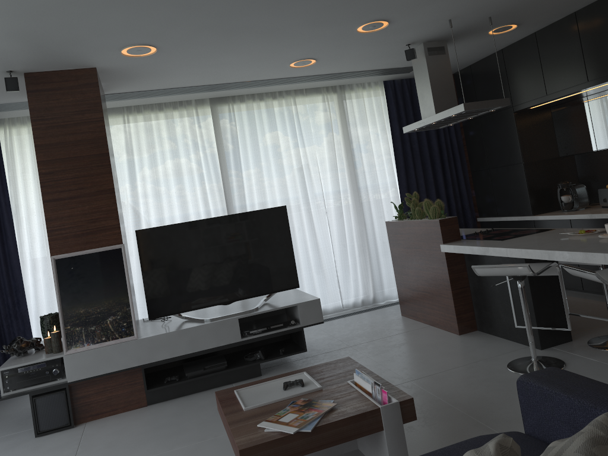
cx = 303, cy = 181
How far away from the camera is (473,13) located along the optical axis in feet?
13.7

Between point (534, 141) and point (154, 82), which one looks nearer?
point (154, 82)

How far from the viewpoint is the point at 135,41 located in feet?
11.7

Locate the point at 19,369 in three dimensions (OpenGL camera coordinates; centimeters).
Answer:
(-198, -131, -365)

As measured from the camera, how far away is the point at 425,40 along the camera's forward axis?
472 cm

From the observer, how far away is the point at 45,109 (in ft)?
12.6

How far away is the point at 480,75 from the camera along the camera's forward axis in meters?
5.95

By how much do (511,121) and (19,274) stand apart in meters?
5.16

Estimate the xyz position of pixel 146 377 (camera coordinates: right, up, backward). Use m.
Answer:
(-1.23, -1.54, -4.10)

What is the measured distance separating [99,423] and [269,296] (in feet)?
5.10

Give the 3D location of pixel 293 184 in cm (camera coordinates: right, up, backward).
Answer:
(-12, -4, -585)

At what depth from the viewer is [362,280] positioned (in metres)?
6.01

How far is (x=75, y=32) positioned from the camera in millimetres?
3241

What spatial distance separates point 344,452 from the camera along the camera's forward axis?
2.66 metres

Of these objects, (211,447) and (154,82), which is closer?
(211,447)

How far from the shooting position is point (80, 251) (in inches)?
150

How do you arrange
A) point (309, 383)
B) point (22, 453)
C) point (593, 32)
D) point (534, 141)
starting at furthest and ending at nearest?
1. point (534, 141)
2. point (593, 32)
3. point (22, 453)
4. point (309, 383)

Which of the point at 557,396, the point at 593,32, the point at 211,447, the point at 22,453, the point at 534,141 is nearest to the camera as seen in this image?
the point at 557,396

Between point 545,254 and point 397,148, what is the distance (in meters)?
3.14

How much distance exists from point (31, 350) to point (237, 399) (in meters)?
2.25

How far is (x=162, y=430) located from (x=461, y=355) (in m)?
2.13

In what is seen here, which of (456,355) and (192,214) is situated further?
(192,214)

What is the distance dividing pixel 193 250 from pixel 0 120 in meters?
2.54
